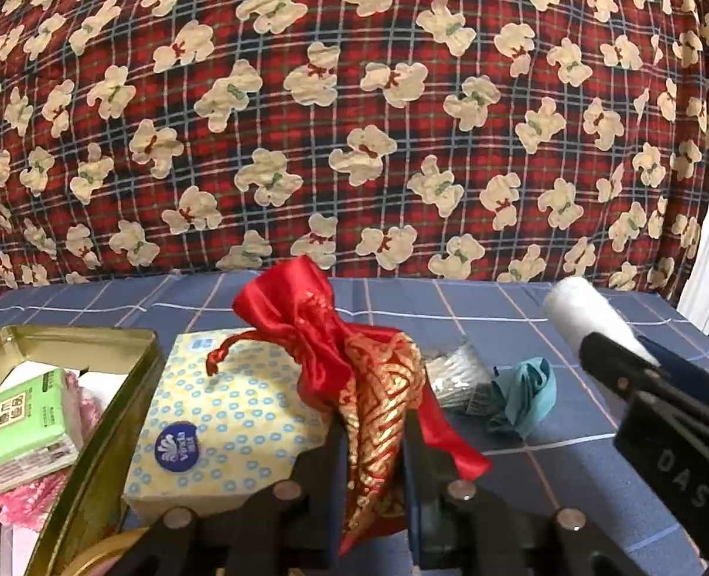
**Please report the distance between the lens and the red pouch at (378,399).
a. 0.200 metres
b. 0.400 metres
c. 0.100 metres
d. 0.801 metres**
c. 0.100 metres

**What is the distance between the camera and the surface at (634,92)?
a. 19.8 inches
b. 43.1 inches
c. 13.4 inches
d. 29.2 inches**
c. 13.4 inches

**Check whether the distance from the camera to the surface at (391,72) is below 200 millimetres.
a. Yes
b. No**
b. No

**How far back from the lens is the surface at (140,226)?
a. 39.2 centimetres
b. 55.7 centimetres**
a. 39.2 centimetres

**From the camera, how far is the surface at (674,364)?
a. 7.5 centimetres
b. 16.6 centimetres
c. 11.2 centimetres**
c. 11.2 centimetres

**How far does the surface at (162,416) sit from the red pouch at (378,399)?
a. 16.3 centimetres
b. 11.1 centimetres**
b. 11.1 centimetres

